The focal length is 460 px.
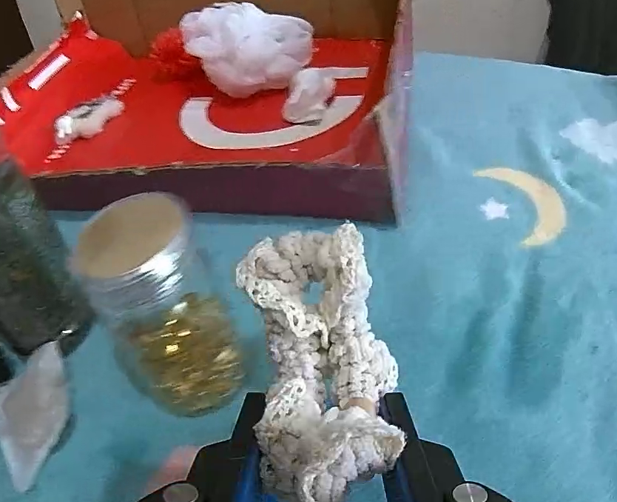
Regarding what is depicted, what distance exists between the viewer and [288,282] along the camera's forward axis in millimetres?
122

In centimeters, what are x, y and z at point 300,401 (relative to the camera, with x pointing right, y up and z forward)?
(-0.2, -3.4, 10.0)

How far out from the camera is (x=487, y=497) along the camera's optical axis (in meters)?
0.070

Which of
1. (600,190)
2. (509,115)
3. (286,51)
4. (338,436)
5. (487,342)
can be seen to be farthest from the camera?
(286,51)

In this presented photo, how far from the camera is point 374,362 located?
0.114m

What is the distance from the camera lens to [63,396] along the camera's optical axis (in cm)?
16.3

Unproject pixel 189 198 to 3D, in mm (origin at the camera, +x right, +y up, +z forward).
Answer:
(-64, 28, 238)

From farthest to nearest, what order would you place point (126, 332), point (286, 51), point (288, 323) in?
1. point (286, 51)
2. point (126, 332)
3. point (288, 323)

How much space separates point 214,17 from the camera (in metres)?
0.305

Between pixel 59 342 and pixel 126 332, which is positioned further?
pixel 59 342

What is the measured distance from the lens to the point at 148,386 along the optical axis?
0.180 meters

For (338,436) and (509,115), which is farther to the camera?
(509,115)

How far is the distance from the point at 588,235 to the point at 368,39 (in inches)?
11.18

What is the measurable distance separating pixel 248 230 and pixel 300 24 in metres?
0.197

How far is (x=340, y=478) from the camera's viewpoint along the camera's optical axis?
0.078m

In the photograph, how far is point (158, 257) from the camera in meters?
0.121

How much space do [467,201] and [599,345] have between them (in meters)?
0.105

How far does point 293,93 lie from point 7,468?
0.277 m

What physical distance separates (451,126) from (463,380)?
0.188m

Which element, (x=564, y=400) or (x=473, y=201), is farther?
(x=473, y=201)

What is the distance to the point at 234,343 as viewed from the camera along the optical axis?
0.169 m

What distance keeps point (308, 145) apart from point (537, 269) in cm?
15.5

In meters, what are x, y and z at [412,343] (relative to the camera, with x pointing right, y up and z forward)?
(0.042, -0.037, 0.178)
